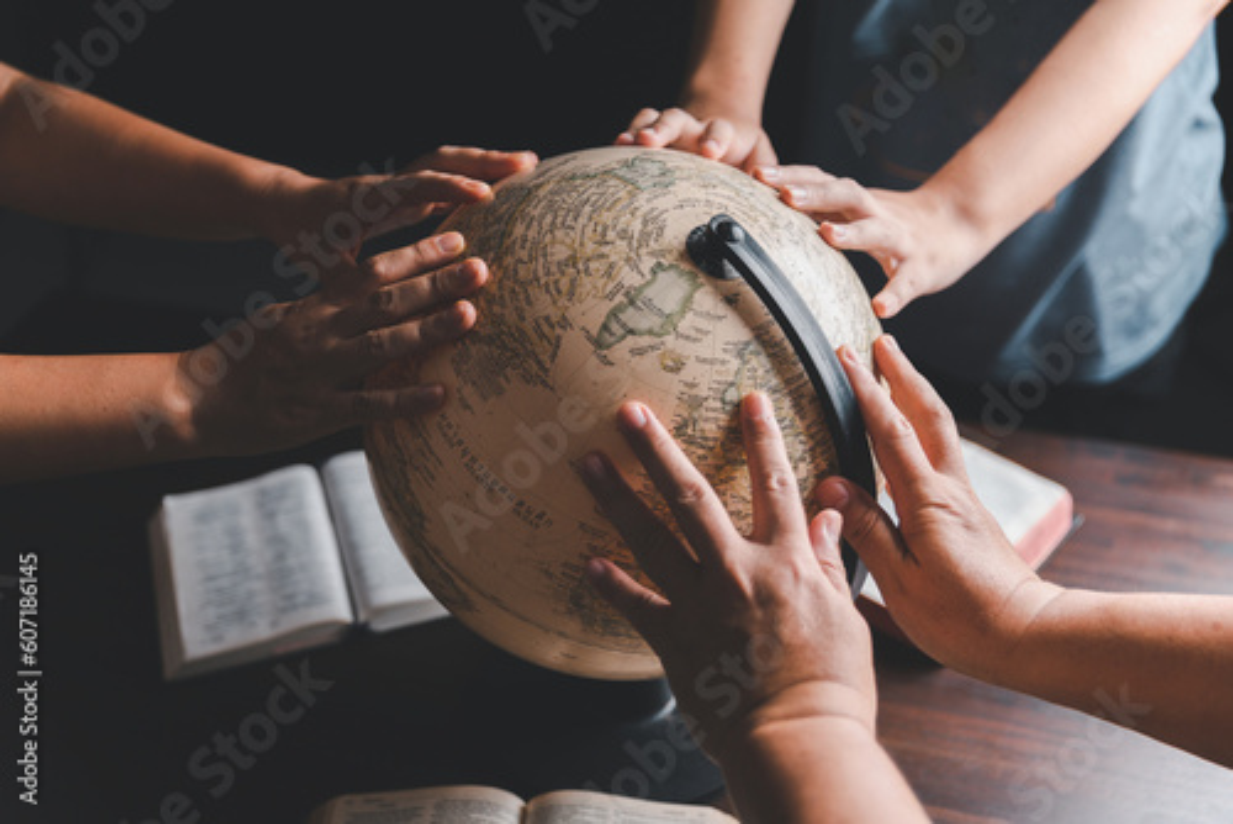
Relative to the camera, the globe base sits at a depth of 1.106 meters.
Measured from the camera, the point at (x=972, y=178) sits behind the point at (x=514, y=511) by 0.313 meters.
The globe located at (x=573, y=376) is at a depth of 0.896 meters.
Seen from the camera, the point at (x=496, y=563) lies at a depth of 0.932 meters.
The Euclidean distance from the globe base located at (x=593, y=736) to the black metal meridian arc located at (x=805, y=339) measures 0.354 meters.
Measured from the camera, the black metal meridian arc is 0.898 meters away.
